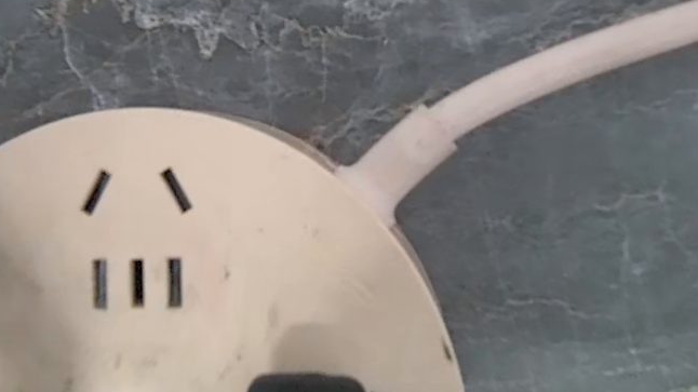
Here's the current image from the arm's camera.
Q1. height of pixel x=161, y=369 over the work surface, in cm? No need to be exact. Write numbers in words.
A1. Three centimetres.

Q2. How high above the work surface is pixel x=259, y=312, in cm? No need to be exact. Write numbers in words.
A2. Three centimetres.

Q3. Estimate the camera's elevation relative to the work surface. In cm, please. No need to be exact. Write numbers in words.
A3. Fifteen centimetres.

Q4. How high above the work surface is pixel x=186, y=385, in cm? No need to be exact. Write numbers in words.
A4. Three centimetres.

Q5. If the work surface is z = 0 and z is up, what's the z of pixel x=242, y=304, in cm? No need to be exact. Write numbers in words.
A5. Three centimetres.

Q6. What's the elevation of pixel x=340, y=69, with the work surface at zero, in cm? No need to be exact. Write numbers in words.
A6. Zero centimetres.

